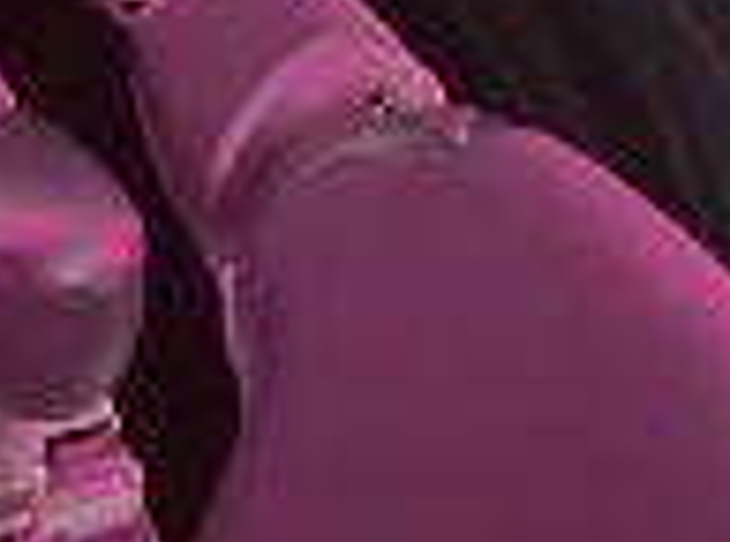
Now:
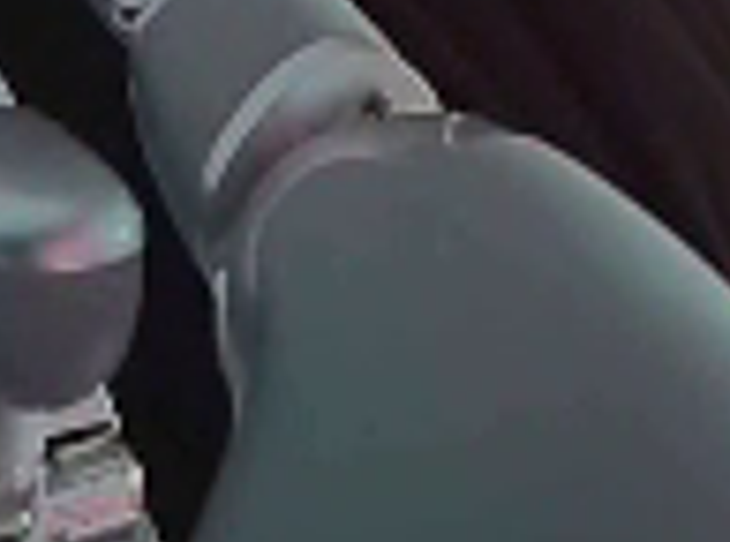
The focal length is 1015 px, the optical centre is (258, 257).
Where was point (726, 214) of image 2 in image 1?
[698, 162]
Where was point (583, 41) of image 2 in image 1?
out of view
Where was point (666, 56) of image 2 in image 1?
out of view
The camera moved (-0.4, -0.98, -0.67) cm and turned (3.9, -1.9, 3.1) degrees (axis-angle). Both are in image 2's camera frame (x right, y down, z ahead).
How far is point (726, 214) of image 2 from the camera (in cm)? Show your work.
Match in image 1: (698, 162)
Lens distortion: too large to triangulate
Depth ~ 142.5 cm
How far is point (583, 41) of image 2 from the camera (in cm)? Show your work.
Match in image 1: out of view, so can't triangulate
Depth ~ 129.2 cm
